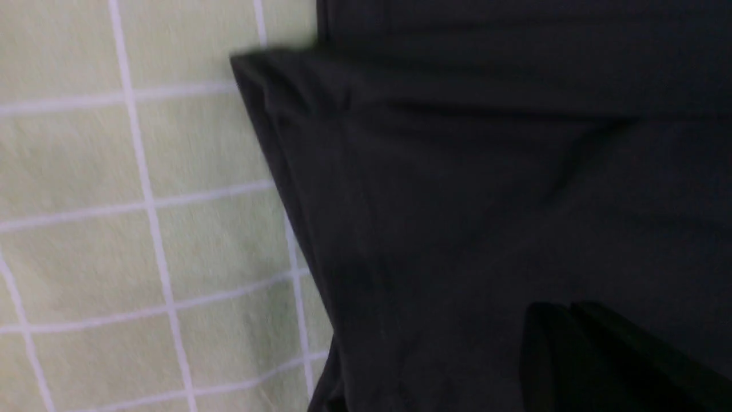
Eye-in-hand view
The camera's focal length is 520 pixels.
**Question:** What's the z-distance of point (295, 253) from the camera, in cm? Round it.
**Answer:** 19 centimeters

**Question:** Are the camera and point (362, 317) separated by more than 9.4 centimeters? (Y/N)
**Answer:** Y

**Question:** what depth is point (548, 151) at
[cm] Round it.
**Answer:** 20 centimeters

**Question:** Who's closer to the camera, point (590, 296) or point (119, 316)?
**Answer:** Point (119, 316)

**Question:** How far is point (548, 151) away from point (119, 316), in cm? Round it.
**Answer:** 17 centimeters

